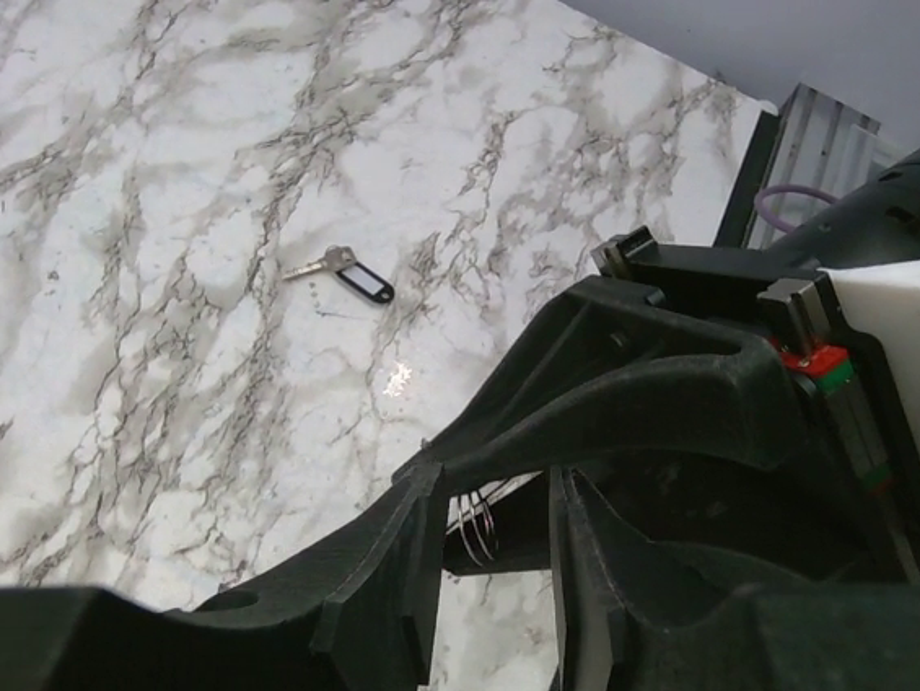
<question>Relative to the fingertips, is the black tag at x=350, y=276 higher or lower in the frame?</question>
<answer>higher</answer>
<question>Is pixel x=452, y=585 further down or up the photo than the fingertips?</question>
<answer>down</answer>
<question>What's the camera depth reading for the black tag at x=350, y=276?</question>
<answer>46.5 cm</answer>
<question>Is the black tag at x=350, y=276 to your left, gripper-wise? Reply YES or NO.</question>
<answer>YES</answer>
